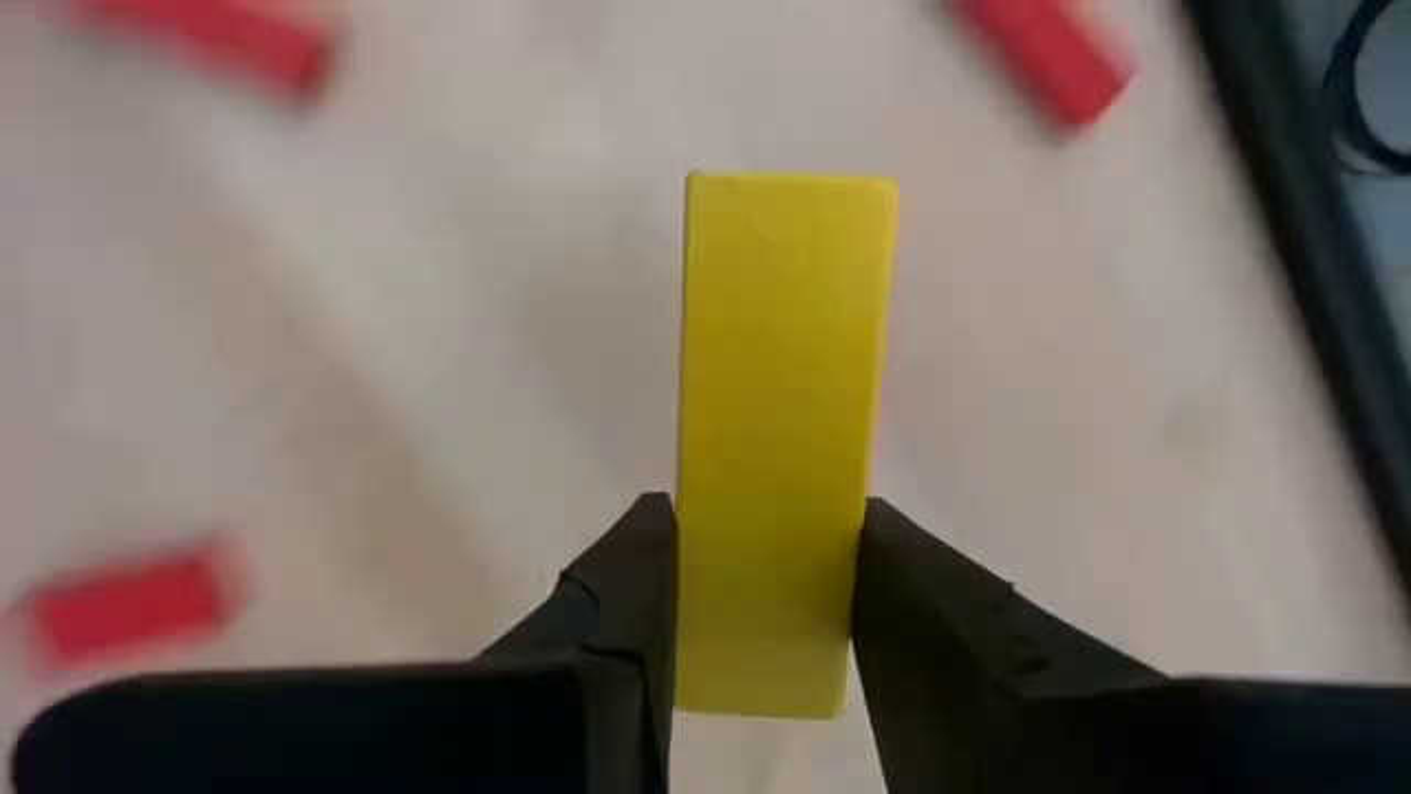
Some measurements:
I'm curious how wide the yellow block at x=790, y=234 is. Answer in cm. 2.3 cm, roughly.
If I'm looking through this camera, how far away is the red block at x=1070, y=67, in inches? The depth is 9.0 in.
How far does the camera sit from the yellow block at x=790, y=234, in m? 0.083 m or so.
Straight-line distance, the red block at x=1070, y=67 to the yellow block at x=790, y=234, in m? It comes to 0.203 m.
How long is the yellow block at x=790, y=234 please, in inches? 2.7 in, roughly.
